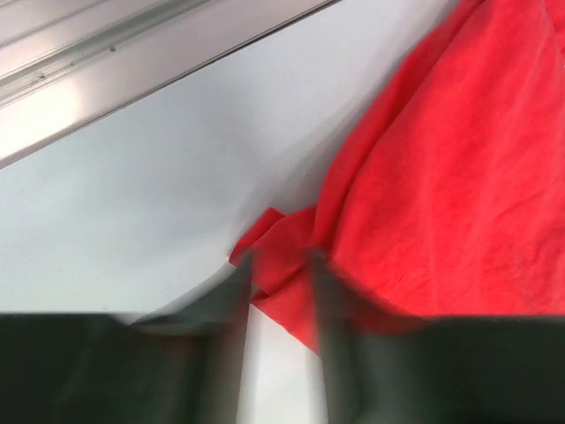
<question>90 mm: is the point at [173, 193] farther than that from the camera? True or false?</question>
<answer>true</answer>
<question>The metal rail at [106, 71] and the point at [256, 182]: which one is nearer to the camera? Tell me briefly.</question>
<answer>The metal rail at [106, 71], by the look of it.</answer>
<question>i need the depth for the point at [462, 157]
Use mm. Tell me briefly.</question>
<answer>Looks like 199 mm.</answer>
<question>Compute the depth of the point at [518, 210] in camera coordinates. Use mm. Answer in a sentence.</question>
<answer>I'd say 230 mm.</answer>
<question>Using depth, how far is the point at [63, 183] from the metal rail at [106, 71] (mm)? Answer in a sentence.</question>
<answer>It's about 51 mm.</answer>
